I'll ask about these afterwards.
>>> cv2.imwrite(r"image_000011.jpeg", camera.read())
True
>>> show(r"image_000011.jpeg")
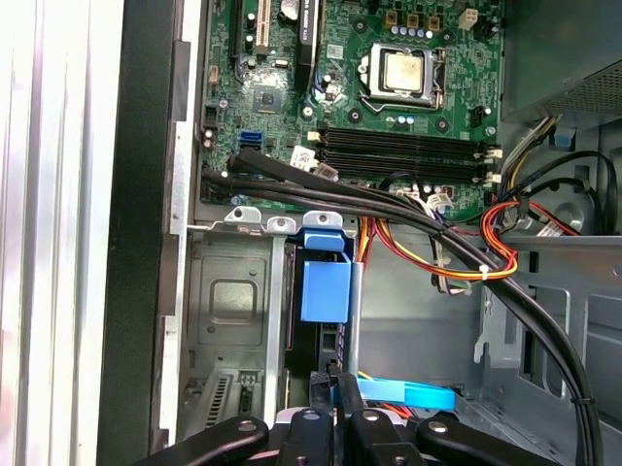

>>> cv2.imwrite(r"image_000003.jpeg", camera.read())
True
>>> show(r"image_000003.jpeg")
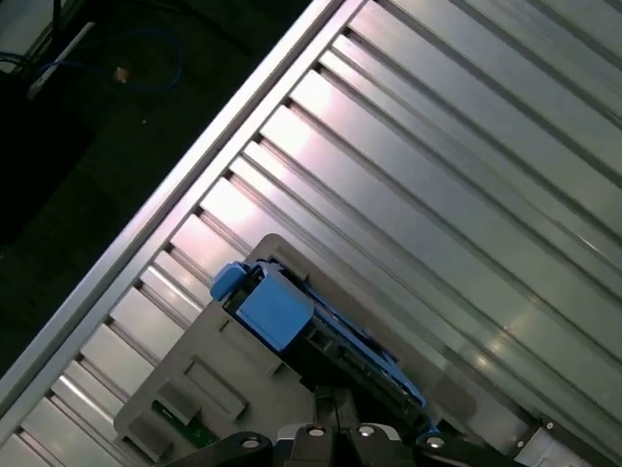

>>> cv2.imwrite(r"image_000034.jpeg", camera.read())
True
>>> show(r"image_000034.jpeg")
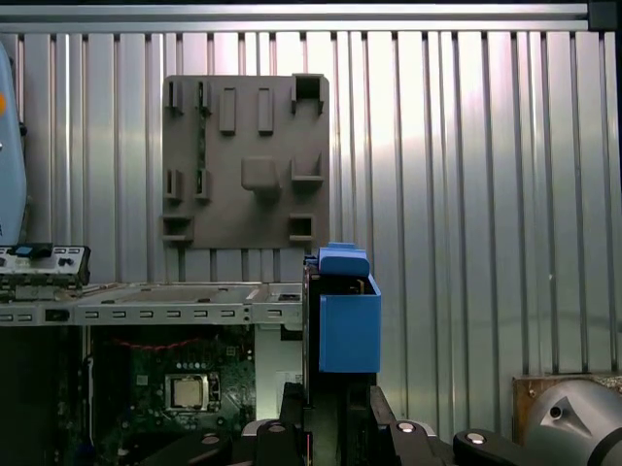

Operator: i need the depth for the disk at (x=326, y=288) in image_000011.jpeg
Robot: 16.7 centimetres
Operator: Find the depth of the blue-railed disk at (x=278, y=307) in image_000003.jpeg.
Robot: 16.5 centimetres
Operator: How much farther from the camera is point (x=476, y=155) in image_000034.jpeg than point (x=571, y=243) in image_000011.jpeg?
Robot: 26.1 centimetres
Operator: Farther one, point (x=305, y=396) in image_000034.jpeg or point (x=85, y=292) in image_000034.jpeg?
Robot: Point (x=85, y=292) in image_000034.jpeg
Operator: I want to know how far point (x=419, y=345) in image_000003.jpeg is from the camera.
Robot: 31.6 centimetres
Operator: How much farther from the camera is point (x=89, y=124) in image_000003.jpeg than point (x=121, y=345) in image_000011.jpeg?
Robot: 104.4 centimetres
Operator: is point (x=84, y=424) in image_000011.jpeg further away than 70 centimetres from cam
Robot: Nope
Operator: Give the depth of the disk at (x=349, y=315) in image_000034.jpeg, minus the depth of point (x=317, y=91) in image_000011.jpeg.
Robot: -18.5 centimetres
